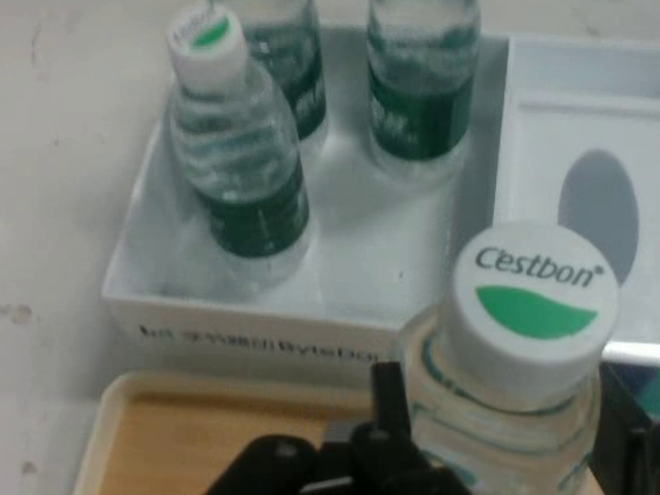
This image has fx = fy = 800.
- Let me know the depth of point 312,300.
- 48.2 cm
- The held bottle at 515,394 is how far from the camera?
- 14.5 cm
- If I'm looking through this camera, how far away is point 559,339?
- 13.8 cm
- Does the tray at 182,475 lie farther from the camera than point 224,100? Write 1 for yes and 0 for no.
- 1
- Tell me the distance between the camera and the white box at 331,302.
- 48.0 cm
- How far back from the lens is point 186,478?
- 43.4 cm
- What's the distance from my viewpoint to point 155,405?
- 45.5 cm
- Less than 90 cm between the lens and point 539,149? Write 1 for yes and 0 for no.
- 1
